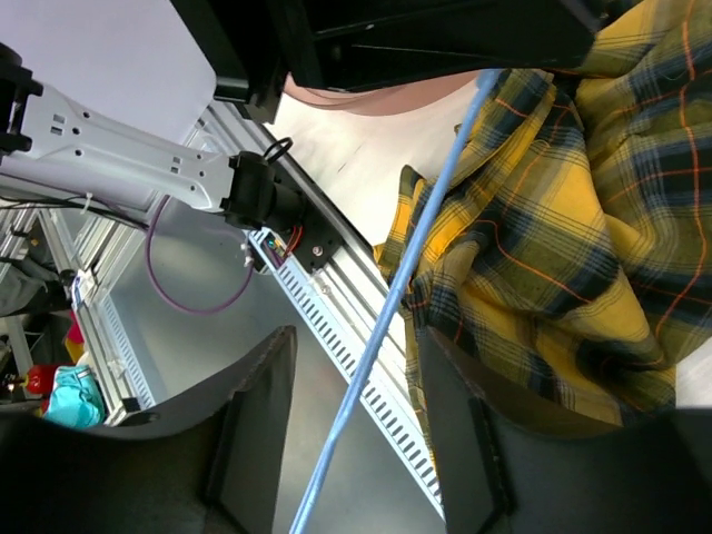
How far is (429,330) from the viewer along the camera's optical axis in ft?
0.434

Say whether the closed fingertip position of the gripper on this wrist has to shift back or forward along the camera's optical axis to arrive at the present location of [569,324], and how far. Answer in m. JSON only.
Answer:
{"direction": "forward", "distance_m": 0.192}

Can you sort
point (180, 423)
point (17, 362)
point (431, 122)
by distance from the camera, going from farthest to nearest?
1. point (17, 362)
2. point (431, 122)
3. point (180, 423)

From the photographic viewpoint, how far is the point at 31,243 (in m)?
1.153

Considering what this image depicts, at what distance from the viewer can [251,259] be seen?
0.662 meters

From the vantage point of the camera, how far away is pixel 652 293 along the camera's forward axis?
1.111ft

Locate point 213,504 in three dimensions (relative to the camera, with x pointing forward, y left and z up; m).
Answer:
(0.066, 0.023, -0.036)

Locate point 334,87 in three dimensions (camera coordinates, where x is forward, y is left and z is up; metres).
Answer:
(0.131, 0.008, 0.056)

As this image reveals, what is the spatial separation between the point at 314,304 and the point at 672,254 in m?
0.409

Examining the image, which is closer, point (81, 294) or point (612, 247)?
point (612, 247)

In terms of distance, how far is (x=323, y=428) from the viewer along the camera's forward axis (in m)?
0.560

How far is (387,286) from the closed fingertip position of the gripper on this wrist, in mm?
391

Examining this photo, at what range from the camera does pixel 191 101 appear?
75.7cm

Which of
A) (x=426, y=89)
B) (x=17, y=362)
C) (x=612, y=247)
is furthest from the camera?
(x=17, y=362)

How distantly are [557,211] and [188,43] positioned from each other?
0.633 m

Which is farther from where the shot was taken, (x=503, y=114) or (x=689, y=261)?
(x=503, y=114)

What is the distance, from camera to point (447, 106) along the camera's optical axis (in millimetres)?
528

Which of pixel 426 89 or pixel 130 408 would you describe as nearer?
pixel 426 89

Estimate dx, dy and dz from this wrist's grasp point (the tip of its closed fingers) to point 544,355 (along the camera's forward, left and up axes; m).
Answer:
(0.188, -0.145, -0.046)

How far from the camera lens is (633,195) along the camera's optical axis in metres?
0.324

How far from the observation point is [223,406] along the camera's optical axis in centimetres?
7.8

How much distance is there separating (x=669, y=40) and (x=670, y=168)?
102 millimetres

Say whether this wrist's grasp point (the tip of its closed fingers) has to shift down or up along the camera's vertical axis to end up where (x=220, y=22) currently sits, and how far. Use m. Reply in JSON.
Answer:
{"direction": "up", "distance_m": 0.078}

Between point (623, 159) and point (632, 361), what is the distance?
0.545 feet

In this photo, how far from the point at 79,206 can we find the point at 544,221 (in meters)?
0.743

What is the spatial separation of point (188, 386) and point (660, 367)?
64.4 cm

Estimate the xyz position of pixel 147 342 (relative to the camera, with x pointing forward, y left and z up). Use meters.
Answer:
(0.783, 0.385, -0.127)
